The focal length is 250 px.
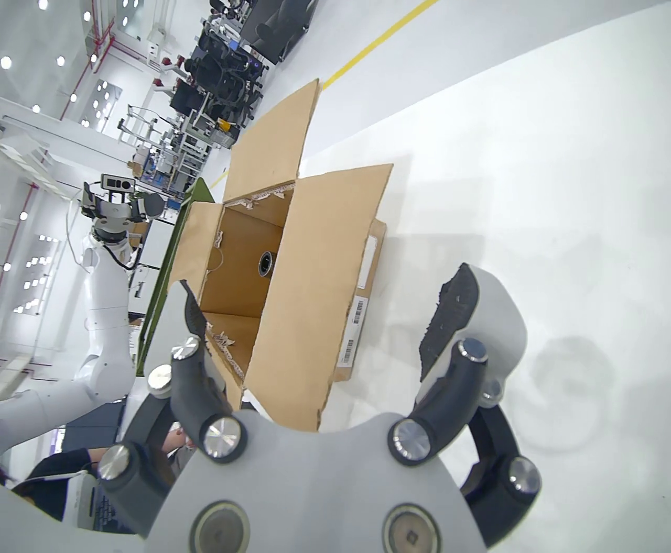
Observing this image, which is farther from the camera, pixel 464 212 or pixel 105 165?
pixel 105 165

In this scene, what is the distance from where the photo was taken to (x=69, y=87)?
191.99 inches

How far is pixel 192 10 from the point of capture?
474.6cm

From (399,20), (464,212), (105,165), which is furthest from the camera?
(105,165)

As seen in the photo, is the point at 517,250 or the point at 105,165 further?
the point at 105,165

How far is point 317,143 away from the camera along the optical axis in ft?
6.720

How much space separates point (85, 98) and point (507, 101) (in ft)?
26.831

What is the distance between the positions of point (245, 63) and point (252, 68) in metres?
0.125

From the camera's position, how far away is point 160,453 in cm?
6.6

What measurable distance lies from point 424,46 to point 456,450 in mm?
1814

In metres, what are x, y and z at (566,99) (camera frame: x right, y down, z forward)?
(0.235, -0.161, 0.213)

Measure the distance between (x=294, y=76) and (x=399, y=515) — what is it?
3.808 m

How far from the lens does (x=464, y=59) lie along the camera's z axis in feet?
3.529

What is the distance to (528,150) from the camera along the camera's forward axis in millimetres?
236

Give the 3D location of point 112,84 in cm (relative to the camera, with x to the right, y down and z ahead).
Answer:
(-487.0, -419.0, 534.9)

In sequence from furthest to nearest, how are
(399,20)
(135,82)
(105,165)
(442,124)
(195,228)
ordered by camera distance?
(135,82)
(105,165)
(399,20)
(195,228)
(442,124)

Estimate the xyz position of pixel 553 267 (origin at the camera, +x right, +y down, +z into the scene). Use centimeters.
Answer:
(19.9, 0.1, 20.3)

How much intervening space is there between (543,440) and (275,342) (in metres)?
0.241

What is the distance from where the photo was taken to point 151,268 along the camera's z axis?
1.699 meters

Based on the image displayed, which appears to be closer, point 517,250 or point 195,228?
point 517,250

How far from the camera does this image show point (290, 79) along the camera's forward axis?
10.126 ft

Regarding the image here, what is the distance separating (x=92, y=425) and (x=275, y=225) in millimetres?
5313

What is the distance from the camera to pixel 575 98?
207mm
